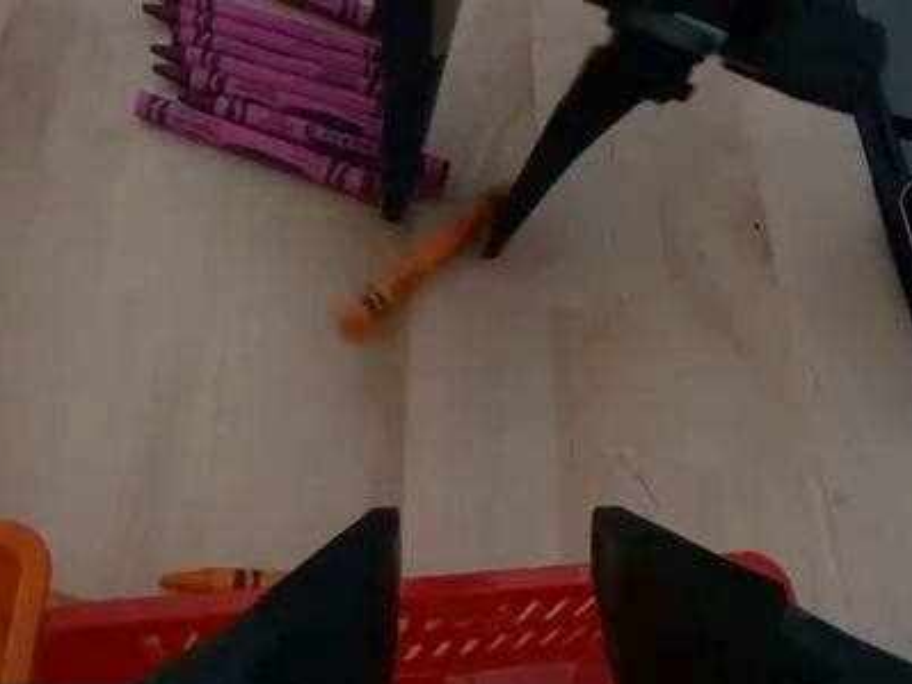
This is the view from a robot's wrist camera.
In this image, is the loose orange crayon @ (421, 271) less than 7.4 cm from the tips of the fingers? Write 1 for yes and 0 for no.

0

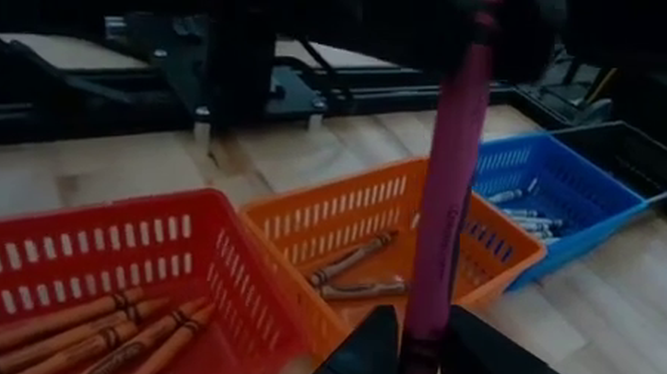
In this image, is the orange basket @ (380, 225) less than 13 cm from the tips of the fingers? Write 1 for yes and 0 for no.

0

